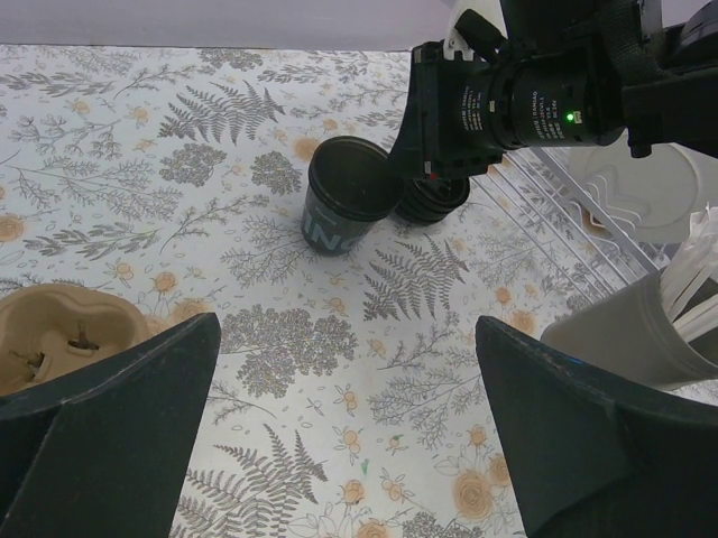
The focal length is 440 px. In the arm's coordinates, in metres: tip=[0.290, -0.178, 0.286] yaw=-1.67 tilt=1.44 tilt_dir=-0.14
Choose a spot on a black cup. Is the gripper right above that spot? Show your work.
Black cup: pixel (355, 191)
Going straight down, the gripper lands at: (243, 452)
Offset right in the image ~ 0.065 m
Offset up in the image ~ 0.228 m
Image right, in the arm's axes = (cos(yaw), sin(yaw)) = (cos(-1.67), sin(-1.67)) = (-0.099, -0.995)
Image up, in the arm's axes = (-sin(yaw), cos(yaw)) = (0.995, -0.099)
Move = offset right * image right + offset up * image up = 0.065 * (-0.099, -0.995) + 0.228 * (0.995, -0.099) = (0.220, -0.087) m
Goal = tip + move = (0.290, -0.178) + (0.220, -0.087) = (0.510, -0.265) m
Length of the move = sqrt(0.220**2 + (-0.087)**2) = 0.237 m
Lined up (within 0.02 m)? 0.237 >= 0.02, so no
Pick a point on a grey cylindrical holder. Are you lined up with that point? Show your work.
Grey cylindrical holder: pixel (624, 335)
Going straight down, the gripper lands at: (243, 452)
Offset right in the image ~ 0.321 m
Offset up in the image ~ 0.102 m
Image right, in the arm's axes = (cos(yaw), sin(yaw)) = (cos(-1.67), sin(-1.67)) = (-0.099, -0.995)
Image up, in the arm's axes = (-sin(yaw), cos(yaw)) = (0.995, -0.099)
Move = offset right * image right + offset up * image up = 0.321 * (-0.099, -0.995) + 0.102 * (0.995, -0.099) = (0.070, -0.329) m
Goal = tip + move = (0.290, -0.178) + (0.070, -0.329) = (0.360, -0.507) m
Length of the move = sqrt(0.070**2 + (-0.329)**2) = 0.336 m
Lined up (within 0.02 m)? 0.336 >= 0.02, so no
